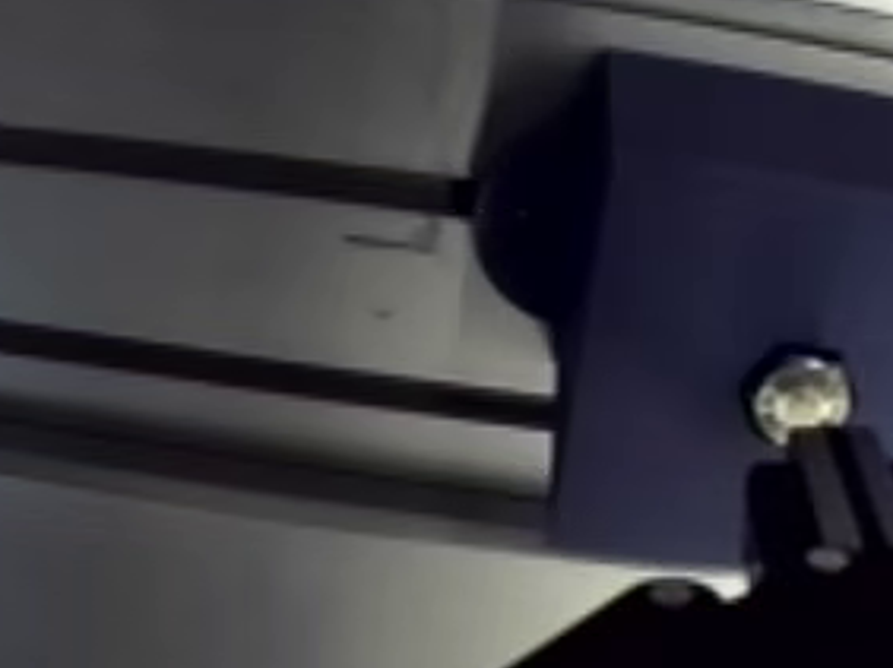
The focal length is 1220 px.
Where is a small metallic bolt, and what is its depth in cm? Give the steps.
Pixel: (799, 387)
Opposite edges: (752, 410), (845, 379)
Size in the image = sqrt((845 - 752)^2 + (410 - 379)^2) = 98 px
True size ≈ 1.6 cm
Depth = focal length * true size / size in the image = 1220 * 1.6 / 98 = 19.9 cm
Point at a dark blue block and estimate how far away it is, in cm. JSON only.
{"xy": [799, 220], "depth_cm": 18.8}
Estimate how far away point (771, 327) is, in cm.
19.6
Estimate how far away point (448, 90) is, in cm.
24.7
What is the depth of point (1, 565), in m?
0.290
